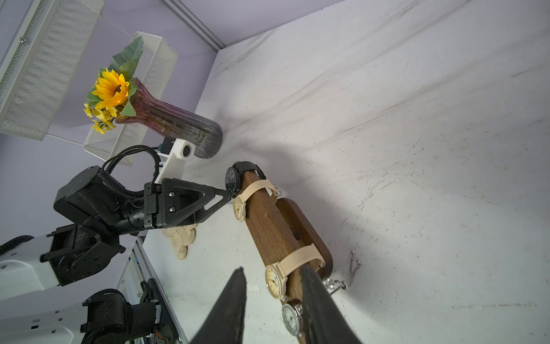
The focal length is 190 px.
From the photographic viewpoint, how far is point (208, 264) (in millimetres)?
414

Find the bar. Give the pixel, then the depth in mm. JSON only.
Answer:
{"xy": [267, 226], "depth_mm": 237}

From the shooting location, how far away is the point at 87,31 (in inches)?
16.97

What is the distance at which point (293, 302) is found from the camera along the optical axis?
189mm

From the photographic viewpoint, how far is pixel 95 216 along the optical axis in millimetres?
284

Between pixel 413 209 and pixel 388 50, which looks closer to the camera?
pixel 413 209

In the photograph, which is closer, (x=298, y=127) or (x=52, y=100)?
(x=298, y=127)

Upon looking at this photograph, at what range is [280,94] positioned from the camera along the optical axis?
42.7 centimetres

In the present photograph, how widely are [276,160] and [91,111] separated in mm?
349

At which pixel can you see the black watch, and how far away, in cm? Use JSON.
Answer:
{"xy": [232, 180], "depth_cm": 29.4}

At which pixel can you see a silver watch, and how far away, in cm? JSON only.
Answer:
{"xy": [290, 317], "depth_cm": 18.5}

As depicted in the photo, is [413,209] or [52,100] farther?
[52,100]

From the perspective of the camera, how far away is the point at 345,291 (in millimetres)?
241

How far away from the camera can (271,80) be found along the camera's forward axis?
0.460 meters

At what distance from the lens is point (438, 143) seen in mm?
225

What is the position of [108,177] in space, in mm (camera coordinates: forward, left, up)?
(285, 242, -13)

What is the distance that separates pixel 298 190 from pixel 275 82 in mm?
255

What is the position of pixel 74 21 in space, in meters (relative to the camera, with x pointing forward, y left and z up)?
(0.414, 0.425, 0.294)

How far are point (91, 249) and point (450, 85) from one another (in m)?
0.534

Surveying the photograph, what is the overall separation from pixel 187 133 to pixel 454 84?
1.578 ft
